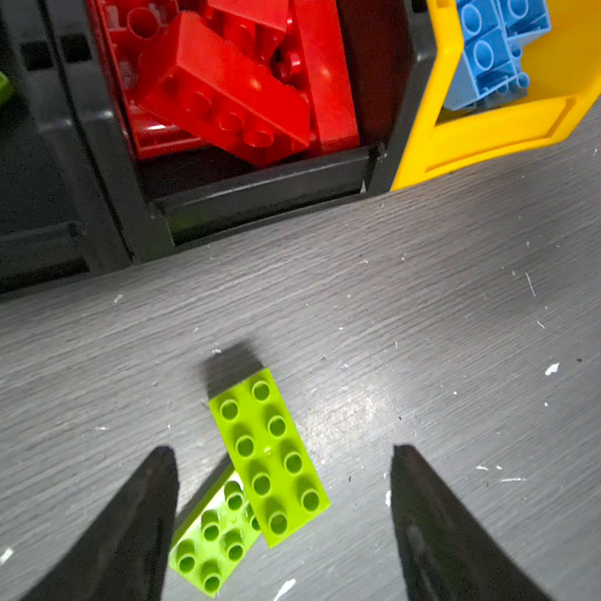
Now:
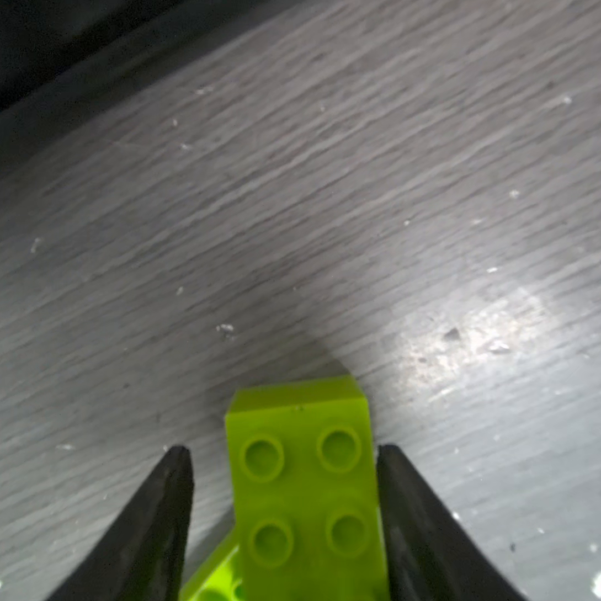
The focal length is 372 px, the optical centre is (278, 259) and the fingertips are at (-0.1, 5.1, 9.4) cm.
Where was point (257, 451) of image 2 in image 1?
[227, 409]
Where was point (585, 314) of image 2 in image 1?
[375, 352]
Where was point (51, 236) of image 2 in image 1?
[129, 294]
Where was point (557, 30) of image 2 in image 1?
[363, 235]
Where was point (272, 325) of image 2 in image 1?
[241, 351]
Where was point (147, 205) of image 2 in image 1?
[186, 283]
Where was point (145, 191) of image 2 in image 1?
[187, 276]
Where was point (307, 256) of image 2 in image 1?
[263, 316]
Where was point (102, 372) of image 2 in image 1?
[139, 376]
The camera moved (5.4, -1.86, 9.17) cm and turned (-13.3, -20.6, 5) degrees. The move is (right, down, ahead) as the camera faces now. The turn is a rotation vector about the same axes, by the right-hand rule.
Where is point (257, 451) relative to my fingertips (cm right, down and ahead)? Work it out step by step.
Match in image 1: (227, 409)
Lens distortion: small
Without the rotation = (227, 409) rotated by (13.3, 20.6, -5) degrees = (371, 315)
Disparity in y = 315 - 451 = -136 px
Pixels from centre = 315 - 259 = 56 px
Depth = (focal length * move down - pixels from centre * move ahead) / disparity = (372 * (-1.86) - 56 * 9.17) / (-136) = (-691.92 - 513.52) / (-136) = -1205.44 / (-136) = 8.9 cm
Right of the camera ~ -0.5 cm
Down from the camera ~ 4.3 cm
Offset = (right, down, depth) - fingertips = (-0.5, 4.3, 8.9) - (-0.1, 5.1, 9.4) = (-0.4, -0.8, -0.5) cm
Between the fingers? yes
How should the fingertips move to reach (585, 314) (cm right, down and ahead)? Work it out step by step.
Match in image 1: (375, 352)
Lens distortion: small, but non-square pixels can throw off triangulation
Depth ~ 9.2 cm
Right of the camera = (x - centre x) * depth / focal length = (585 - 278) * 9.2 / 372 = 7.6 cm
Down from the camera = (y - centre y) * depth / focal length = (314 - 259) * 9.2 / 372 = 1.4 cm
Offset = (right, down, depth) - fingertips = (7.6, 1.4, 9.2) - (-0.1, 5.1, 9.4) = (7.7, -3.7, -0.2) cm
Between the fingers? no
